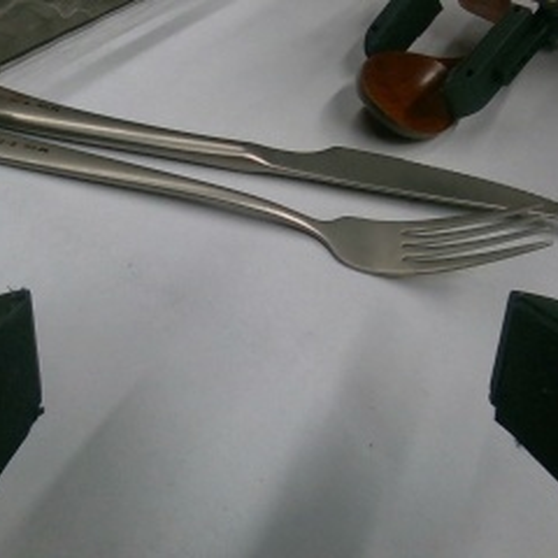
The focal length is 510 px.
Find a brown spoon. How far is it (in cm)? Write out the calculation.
Pixel: (401, 82)
Endpoints: (358, 91), (441, 97)
Span in pixels = √((441 − 358)² + (97 − 91)²) = 83 px
Actual span ≈ 3.5 cm
Distance = focal length × actual span ÷ span in pixels = 510 × 3.5 ÷ 83 = 21.5 cm
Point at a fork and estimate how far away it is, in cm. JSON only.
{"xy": [394, 249], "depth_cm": 16.3}
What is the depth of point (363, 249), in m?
0.162
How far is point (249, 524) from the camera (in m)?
0.111
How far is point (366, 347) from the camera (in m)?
0.143
